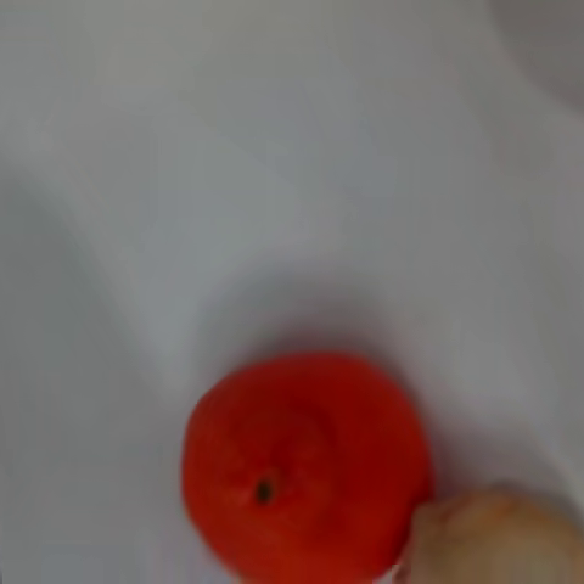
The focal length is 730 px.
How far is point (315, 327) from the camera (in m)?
0.263
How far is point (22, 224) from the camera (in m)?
0.285
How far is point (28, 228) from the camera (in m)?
0.285
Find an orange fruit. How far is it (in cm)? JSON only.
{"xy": [308, 473], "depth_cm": 20.4}
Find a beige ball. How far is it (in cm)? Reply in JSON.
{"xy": [492, 535], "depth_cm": 21.7}
